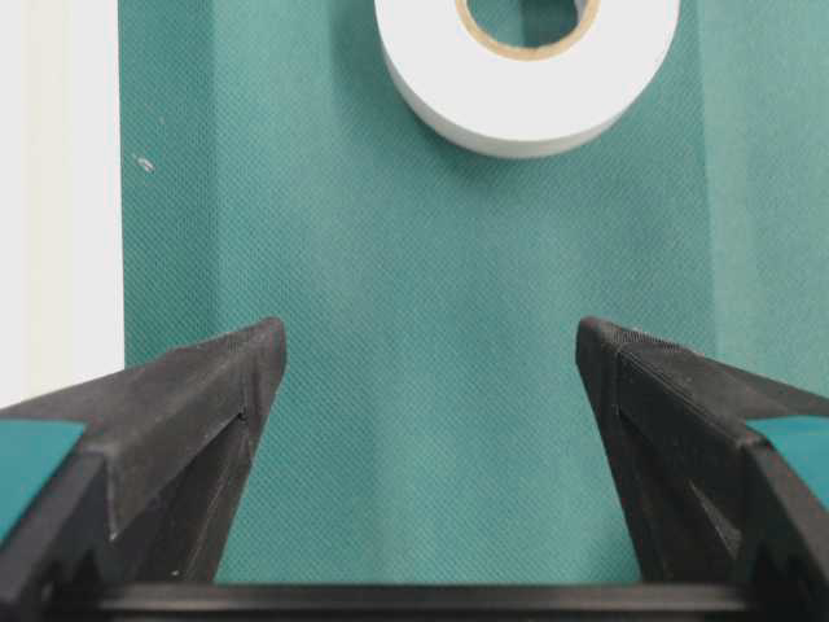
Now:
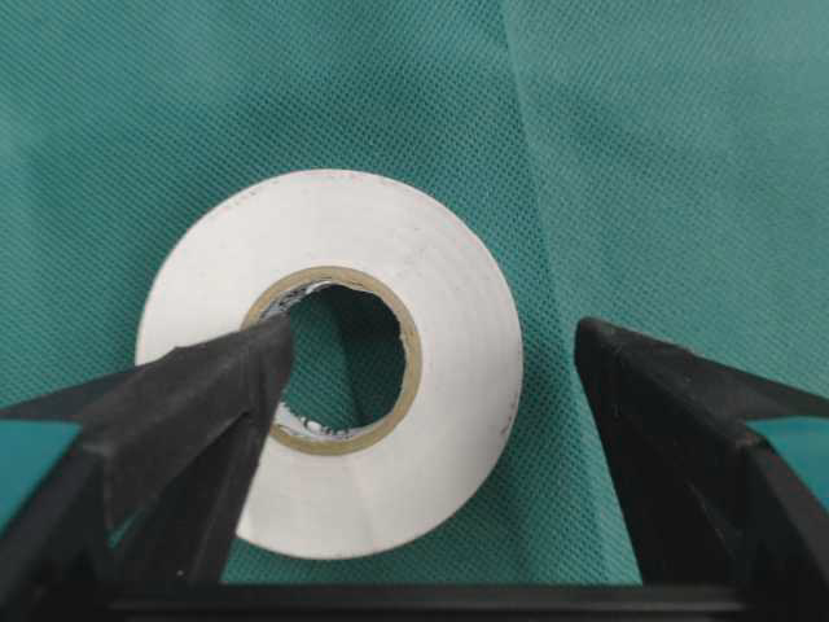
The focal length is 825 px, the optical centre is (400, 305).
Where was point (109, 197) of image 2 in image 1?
out of view
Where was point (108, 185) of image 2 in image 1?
out of view
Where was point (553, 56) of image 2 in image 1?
out of view
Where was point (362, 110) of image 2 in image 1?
out of view
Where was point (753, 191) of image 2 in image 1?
out of view
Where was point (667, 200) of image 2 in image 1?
out of view
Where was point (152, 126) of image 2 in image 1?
out of view
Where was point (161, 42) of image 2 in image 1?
out of view
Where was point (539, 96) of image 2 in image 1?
out of view
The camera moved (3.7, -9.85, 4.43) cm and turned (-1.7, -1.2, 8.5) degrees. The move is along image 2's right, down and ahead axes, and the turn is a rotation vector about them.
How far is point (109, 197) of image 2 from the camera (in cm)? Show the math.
In image 1: out of view, so can't triangulate
Depth ≈ 17.8 cm
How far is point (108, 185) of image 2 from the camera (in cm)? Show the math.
In image 1: out of view, so can't triangulate
Depth ≈ 17.8 cm
